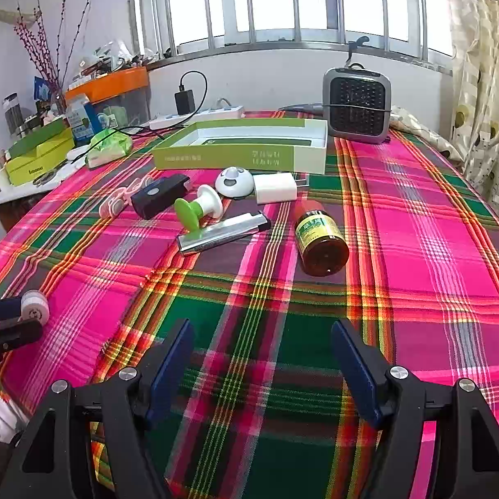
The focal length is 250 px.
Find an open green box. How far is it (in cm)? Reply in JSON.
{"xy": [242, 147], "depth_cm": 28.3}
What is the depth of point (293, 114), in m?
0.563
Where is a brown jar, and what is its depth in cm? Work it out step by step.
Pixel: (321, 240)
Opposite edges: (296, 242), (339, 231)
Apparent size = sqrt((339 - 296)^2 + (242 - 231)^2) = 44 px
Actual size: about 2.9 cm
Depth = focal length * actual size / apparent size = 250 * 2.9 / 44 = 16.5 cm
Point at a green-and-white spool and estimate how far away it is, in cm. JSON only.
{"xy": [199, 208], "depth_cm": 20.4}
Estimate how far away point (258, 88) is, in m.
0.664
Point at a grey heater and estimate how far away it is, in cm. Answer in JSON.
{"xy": [356, 105], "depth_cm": 33.3}
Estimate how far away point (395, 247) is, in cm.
18.4
